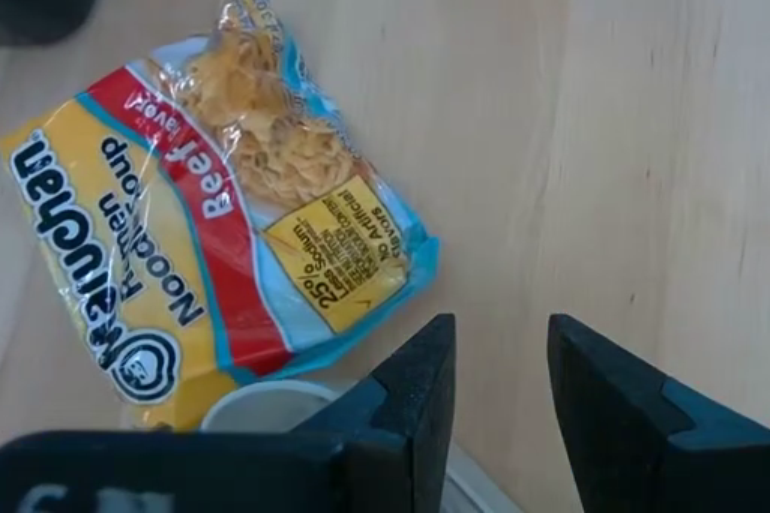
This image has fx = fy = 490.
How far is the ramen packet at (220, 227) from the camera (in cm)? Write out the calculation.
True size ≈ 12.1 cm
Edges: (121, 67), (308, 369)
Size in the image = √((308 - 121)² + (369 - 67)²) = 355 px
Distance from the camera = focal length × true size / size in the image = 490 × 12.1 / 355 = 16.7 cm
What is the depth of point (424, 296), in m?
0.18
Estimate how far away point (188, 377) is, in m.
0.15
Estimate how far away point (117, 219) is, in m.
0.16
